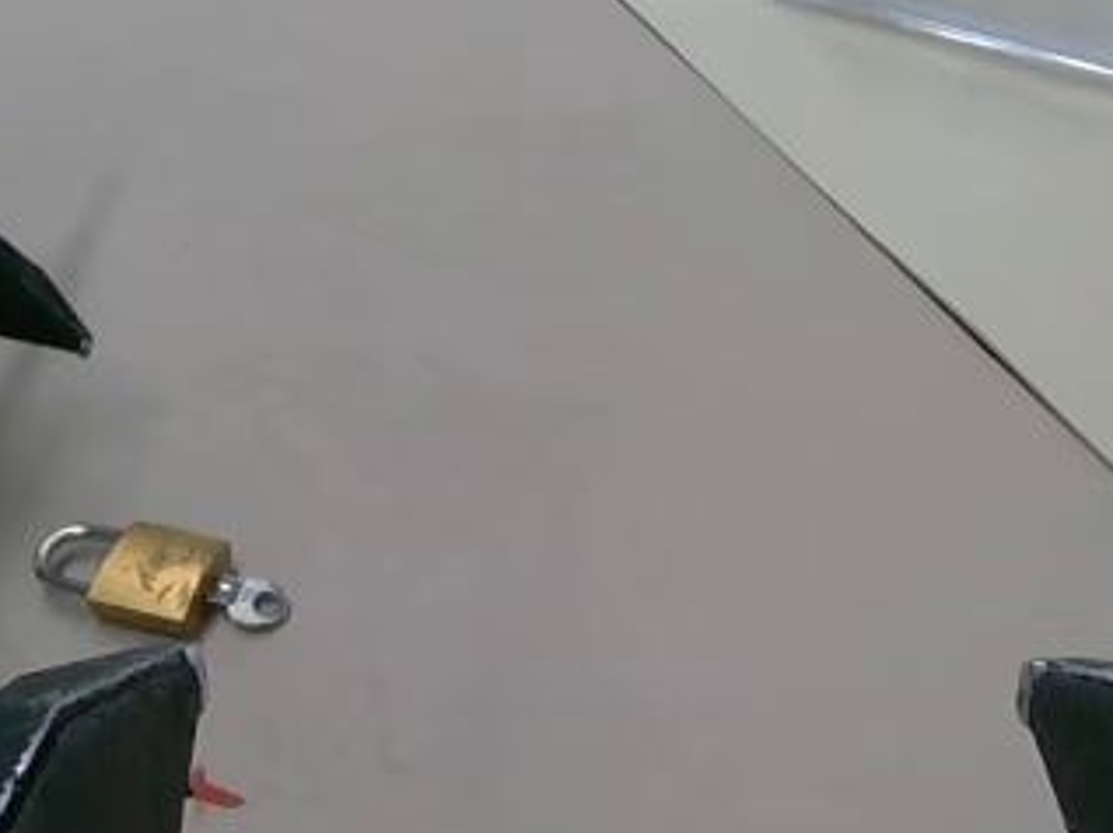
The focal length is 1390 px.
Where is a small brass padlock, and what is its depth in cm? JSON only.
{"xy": [155, 579], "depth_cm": 28.3}
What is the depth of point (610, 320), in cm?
35.6
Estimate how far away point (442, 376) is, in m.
0.34
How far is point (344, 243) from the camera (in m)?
0.37
